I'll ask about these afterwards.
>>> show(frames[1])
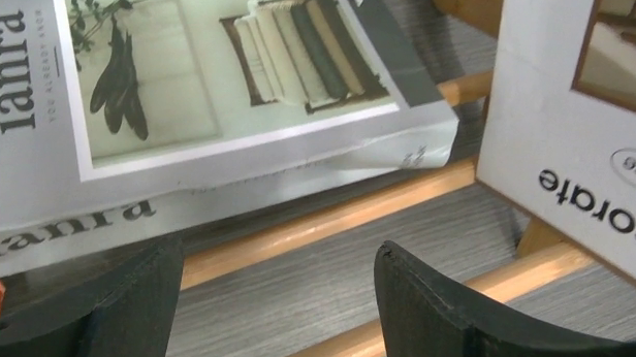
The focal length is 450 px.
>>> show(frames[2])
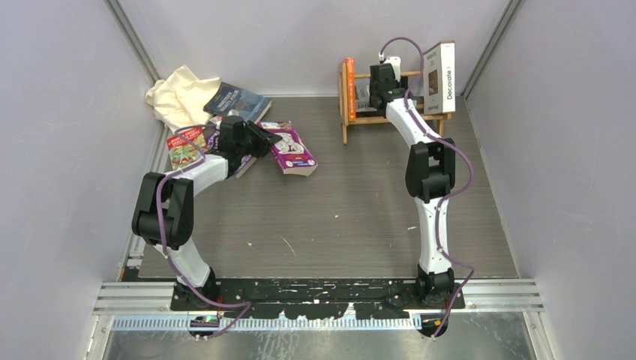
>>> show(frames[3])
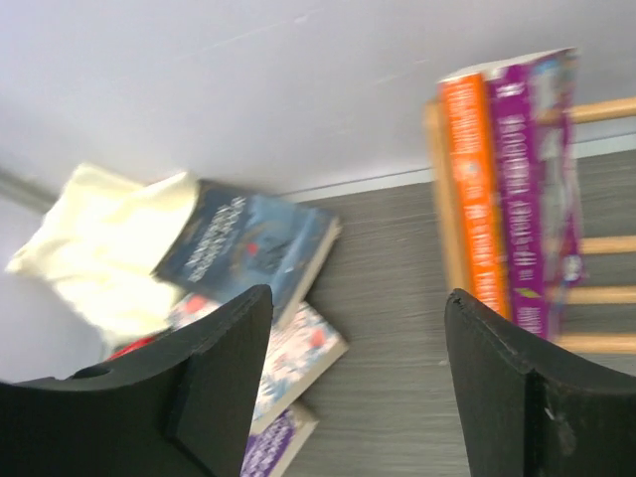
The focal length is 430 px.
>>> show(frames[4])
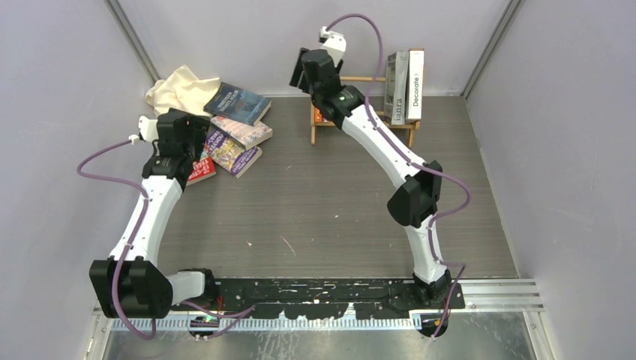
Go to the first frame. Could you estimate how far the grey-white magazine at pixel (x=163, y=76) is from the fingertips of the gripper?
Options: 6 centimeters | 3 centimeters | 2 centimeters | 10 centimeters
10 centimeters
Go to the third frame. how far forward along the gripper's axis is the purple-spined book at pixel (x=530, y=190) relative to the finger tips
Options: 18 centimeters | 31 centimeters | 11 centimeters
11 centimeters
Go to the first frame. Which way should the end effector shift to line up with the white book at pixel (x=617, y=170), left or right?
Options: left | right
right
